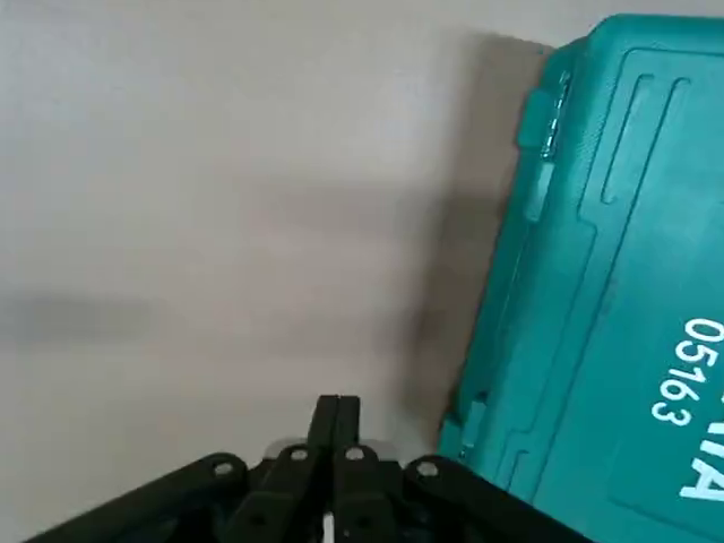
Which is nearer to us in this shot, the spot at pixel (421, 97) or the spot at pixel (180, 471)?
=> the spot at pixel (180, 471)
Tell me the distance between the spot at pixel (346, 345) and the spot at pixel (421, 97). I need it in inches.
=> 6.8 inches
Tell me the distance from the viewpoint to the spot at pixel (257, 306). I need it in inches.
=> 11.2 inches
i need the depth for the spot at pixel (346, 345)
I need it in inches.
=> 12.3 inches
From where this photo was taken, how far away is the spot at pixel (113, 471), in inches?
=> 11.4 inches
Camera distance of the spot at pixel (344, 72), in inches?
=> 10.1 inches
What's the range from the camera to the spot at pixel (164, 143), in inches?
=> 9.4 inches
